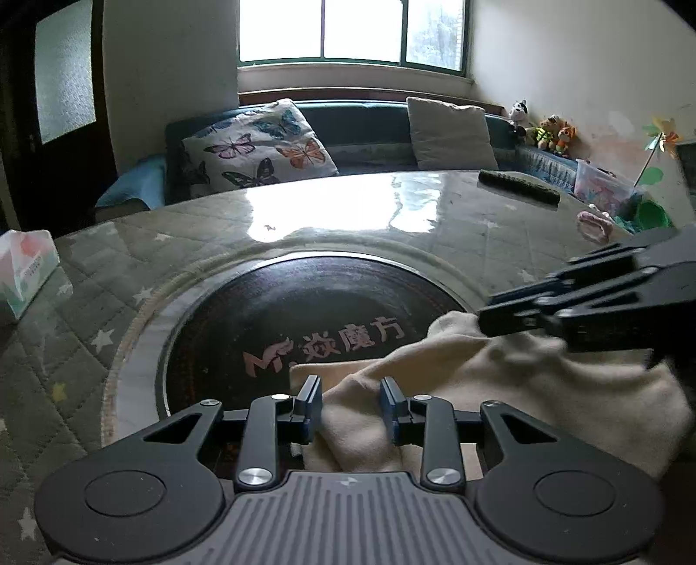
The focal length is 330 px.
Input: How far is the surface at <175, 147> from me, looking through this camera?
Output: About 1.32m from the camera.
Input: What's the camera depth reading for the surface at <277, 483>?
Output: About 0.06m from the camera.
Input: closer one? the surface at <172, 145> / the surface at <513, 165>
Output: the surface at <172, 145>
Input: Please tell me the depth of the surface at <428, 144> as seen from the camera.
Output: The surface at <428, 144> sits about 1.72m away.
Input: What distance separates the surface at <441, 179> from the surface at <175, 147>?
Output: Estimated: 1.44m.
